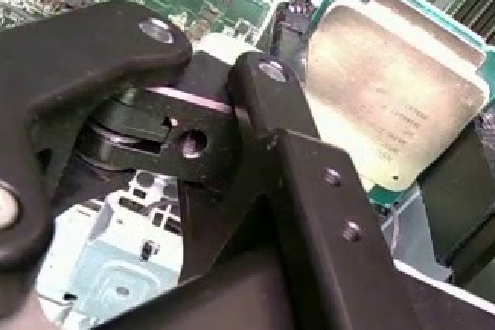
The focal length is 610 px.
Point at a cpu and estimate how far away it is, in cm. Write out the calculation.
Location: (392, 101)
Opposite edges: (309, 38), (455, 137)
Span in the image = sqrt((455 - 309)**2 + (137 - 38)**2) = 176 px
Physical span ~ 4.4 cm
Depth = focal length * physical span / span in the image = 610 * 4.4 / 176 = 15.2 cm
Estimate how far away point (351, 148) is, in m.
0.156
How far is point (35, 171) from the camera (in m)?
0.069
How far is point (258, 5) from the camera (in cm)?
27.1
